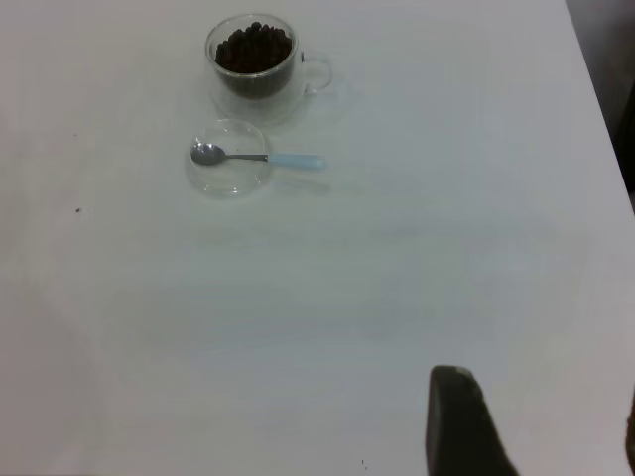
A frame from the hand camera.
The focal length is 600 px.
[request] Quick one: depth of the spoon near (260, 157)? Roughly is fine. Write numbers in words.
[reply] Fifty-eight centimetres
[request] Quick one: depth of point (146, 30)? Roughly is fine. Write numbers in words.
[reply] Sixty-eight centimetres
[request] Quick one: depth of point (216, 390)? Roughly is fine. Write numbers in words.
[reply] Forty-seven centimetres
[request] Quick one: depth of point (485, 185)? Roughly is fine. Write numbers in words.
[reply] Fifty-five centimetres
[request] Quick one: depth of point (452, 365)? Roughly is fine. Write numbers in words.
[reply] Forty-seven centimetres
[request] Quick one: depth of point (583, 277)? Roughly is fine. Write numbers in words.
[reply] Fifty centimetres
